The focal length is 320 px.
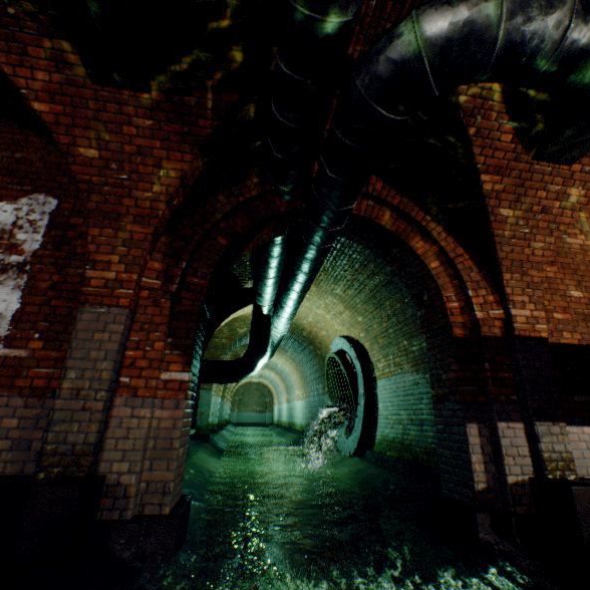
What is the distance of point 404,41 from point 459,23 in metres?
0.36

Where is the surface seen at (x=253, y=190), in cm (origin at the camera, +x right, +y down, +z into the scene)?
(-55, -139, 423)

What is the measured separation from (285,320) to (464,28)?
7.25 m

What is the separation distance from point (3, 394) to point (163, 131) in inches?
120

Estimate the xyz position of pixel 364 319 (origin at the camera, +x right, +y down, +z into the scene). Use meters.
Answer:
(1.82, 0.63, 8.31)

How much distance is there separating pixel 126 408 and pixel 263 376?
92.9 feet

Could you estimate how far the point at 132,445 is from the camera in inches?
121

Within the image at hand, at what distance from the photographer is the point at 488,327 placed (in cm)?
407

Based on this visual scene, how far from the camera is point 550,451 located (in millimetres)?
3562

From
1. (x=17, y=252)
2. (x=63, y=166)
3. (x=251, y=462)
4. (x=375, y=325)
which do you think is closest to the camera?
(x=17, y=252)

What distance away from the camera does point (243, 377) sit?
9.06 metres

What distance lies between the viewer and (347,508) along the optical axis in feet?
17.3

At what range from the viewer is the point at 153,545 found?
114 inches

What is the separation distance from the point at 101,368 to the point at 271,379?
27.5 m

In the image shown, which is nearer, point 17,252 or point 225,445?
point 17,252

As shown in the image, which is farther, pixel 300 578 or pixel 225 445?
pixel 225 445

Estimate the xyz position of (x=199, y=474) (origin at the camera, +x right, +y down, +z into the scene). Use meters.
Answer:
(-1.95, 3.66, 6.70)

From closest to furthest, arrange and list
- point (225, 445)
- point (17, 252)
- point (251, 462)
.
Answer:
1. point (17, 252)
2. point (251, 462)
3. point (225, 445)

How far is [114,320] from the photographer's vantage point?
333cm

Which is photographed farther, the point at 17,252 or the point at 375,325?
the point at 375,325

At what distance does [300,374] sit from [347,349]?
9.34 metres

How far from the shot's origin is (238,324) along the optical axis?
12.6 meters

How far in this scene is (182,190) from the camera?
3772 millimetres
